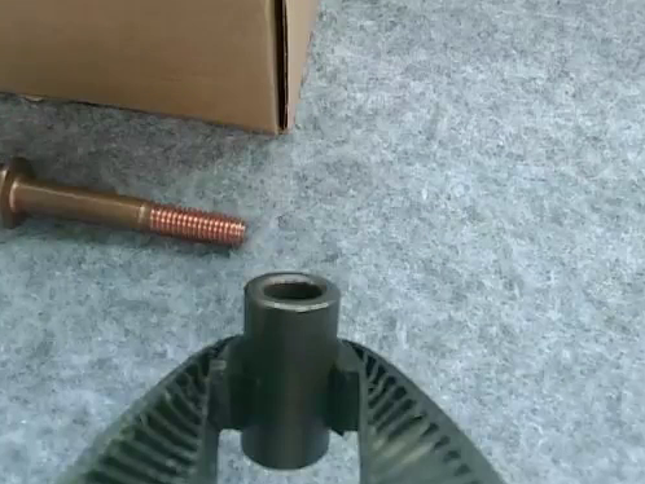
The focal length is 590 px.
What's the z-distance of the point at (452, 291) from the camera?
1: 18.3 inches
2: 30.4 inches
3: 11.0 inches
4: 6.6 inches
4
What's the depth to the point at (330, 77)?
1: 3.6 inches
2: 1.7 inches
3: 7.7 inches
3
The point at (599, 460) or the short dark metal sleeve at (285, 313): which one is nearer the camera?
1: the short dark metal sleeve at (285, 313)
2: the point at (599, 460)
1
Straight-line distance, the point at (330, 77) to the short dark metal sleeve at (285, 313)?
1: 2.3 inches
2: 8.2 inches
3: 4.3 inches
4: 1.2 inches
3
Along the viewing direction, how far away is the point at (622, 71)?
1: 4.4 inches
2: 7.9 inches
2
